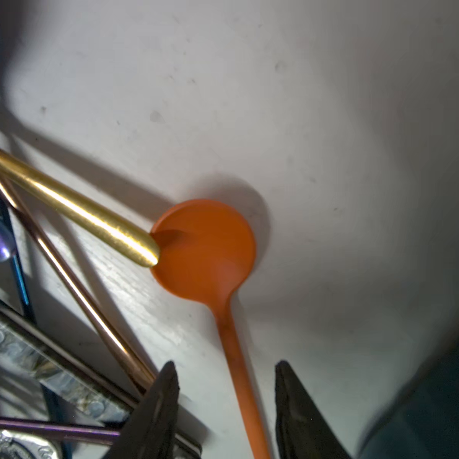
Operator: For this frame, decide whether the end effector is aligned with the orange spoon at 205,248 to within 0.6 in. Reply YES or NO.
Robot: NO.
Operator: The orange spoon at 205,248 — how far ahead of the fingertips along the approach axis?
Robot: 24 mm along the approach axis.
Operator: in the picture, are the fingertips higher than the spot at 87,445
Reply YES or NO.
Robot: YES.
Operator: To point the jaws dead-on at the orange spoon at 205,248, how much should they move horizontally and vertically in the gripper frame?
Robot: Move 6 mm left and 36 mm up.
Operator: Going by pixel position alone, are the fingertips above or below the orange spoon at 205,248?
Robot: The fingertips appear below the orange spoon at 205,248 in the image.
